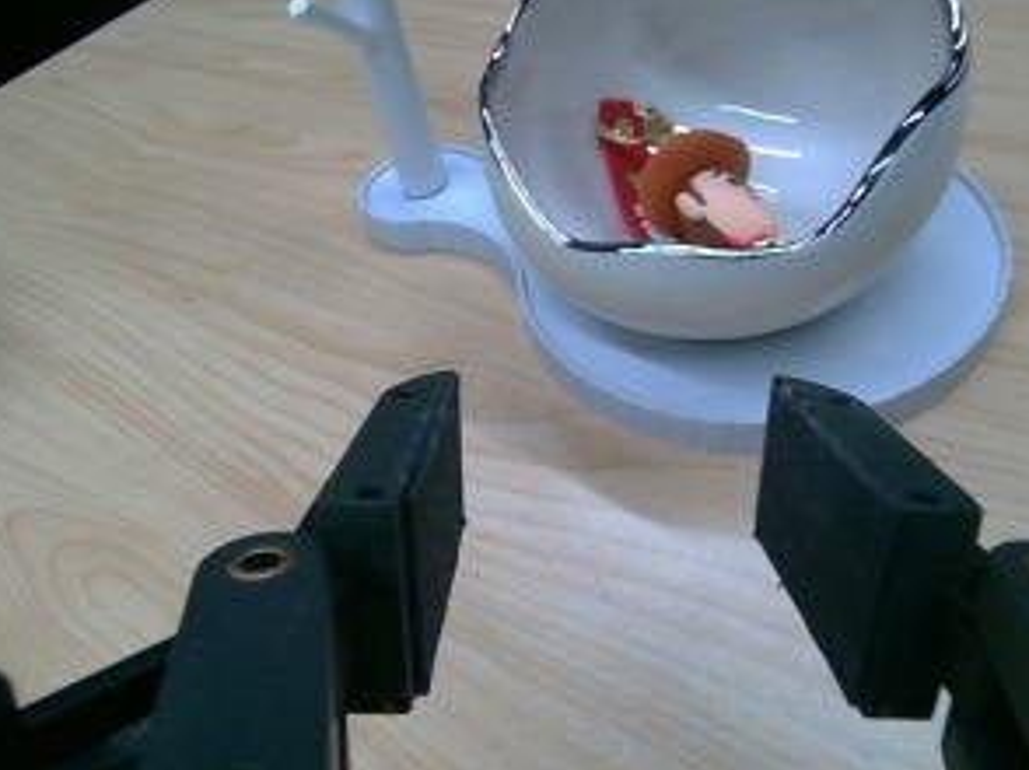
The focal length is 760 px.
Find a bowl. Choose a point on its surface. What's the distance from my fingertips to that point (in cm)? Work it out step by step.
Where the fingertips would meet: at (611, 453), depth ≈ 11.2 cm
Bowl: at (824, 71), depth ≈ 24.4 cm
Ahead = object depth - fingertip depth = 24.4 - 11.2 = 13.2 cm
Right of the fingertips ≈ 7.9 cm
Down from the fingertips ≈ -11.5 cm
Straight-line distance = √(ahead² + right² + down²) = √(13.2² + 7.9² + (-11.5)²) = 19.2 cm
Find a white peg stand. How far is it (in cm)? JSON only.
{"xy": [890, 348], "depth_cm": 23.1}
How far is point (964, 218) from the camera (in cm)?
26.1
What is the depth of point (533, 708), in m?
0.195
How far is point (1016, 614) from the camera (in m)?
0.064
